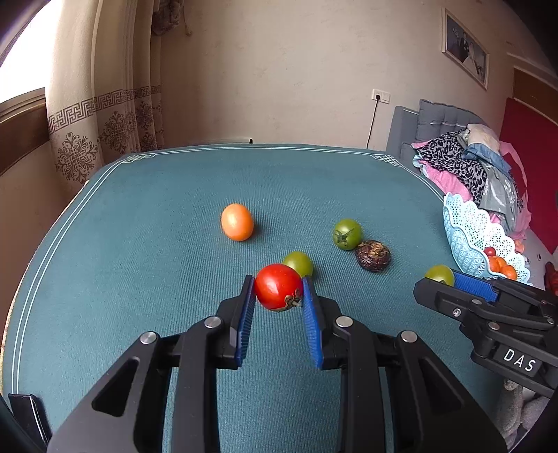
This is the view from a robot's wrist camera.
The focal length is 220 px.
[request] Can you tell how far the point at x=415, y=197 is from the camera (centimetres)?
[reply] roughly 36.1 cm
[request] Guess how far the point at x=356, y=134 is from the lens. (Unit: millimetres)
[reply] roughly 1464 mm
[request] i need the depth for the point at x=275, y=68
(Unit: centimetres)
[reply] roughly 107.6 cm
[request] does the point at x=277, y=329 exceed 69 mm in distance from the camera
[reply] yep
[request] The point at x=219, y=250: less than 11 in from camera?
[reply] yep
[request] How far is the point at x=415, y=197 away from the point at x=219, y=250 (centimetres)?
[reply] roughly 37.4 cm
